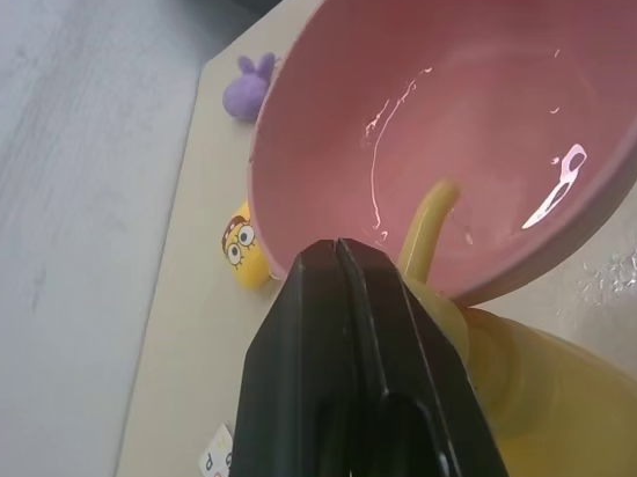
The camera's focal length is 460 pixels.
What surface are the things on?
A pale, cream-coloured surface, wet in places
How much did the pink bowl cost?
The photo doesn't show what the bowl cost, so I can't tell.
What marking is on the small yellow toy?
It has a cartoon face with big round eyes.
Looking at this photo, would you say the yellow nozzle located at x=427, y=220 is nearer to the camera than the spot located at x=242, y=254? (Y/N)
Y
